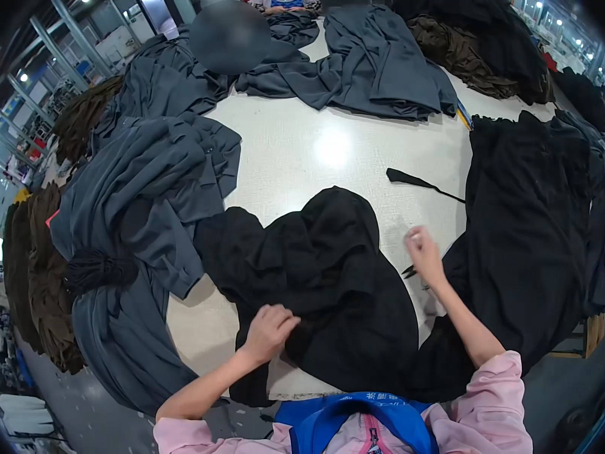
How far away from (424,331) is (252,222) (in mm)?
470

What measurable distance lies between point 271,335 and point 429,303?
0.359 m

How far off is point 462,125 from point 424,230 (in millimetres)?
554

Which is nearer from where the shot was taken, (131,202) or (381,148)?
(131,202)

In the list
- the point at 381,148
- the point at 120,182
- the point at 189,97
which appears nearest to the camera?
the point at 120,182

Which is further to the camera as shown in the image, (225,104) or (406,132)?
(225,104)

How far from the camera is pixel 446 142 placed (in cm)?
60.8

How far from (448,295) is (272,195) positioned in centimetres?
47.4

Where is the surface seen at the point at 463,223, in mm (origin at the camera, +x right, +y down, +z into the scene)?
(425, -14, 509)

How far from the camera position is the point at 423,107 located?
23.86 inches

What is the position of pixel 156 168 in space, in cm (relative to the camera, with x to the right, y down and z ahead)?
(-34.6, -14.4, 46.5)

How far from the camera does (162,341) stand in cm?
43.4

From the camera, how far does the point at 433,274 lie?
1.128 ft

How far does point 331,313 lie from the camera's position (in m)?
0.450

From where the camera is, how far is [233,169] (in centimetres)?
65.2

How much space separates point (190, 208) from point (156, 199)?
96mm

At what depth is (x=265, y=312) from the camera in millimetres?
387

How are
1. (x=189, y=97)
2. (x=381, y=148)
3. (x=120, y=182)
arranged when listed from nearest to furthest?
(x=120, y=182), (x=381, y=148), (x=189, y=97)

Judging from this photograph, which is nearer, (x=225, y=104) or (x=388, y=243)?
(x=388, y=243)

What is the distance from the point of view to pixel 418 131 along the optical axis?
2.097 ft

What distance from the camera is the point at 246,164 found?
65.9cm

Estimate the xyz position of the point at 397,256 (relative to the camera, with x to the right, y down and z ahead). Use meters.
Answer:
(0.219, 0.066, 0.505)

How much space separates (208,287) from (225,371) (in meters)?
0.241
